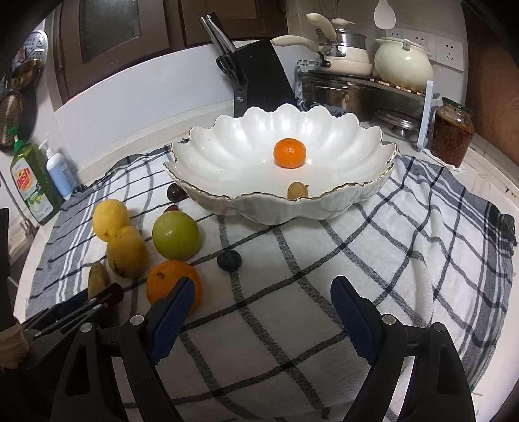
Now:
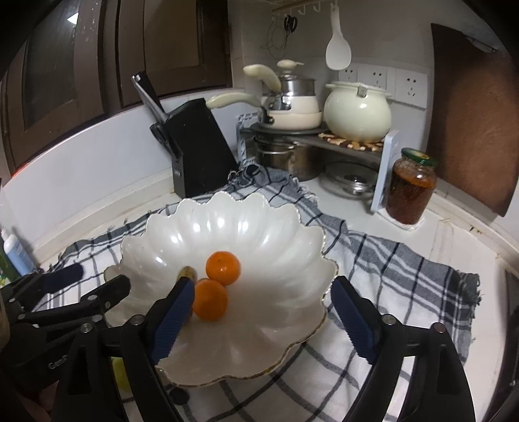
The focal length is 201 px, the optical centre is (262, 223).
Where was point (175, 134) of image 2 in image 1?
[241, 63]
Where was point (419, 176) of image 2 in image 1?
[459, 120]
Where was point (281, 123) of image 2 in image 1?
[336, 67]
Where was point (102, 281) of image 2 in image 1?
[156, 178]
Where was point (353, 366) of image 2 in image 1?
[417, 245]
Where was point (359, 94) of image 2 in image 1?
[404, 48]
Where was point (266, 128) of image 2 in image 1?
[323, 71]
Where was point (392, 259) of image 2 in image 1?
[439, 179]
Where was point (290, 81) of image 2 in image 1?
[344, 34]
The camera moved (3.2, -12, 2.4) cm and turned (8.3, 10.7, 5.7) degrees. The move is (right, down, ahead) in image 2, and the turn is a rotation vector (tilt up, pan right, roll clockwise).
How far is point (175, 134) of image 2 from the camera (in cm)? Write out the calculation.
Same point in image 1: (241, 63)
Lens distortion: too large to triangulate
Depth ~ 35.5 cm
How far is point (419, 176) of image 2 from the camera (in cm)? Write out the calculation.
Same point in image 1: (459, 120)
Lens distortion: too large to triangulate
Depth ~ 28.1 cm
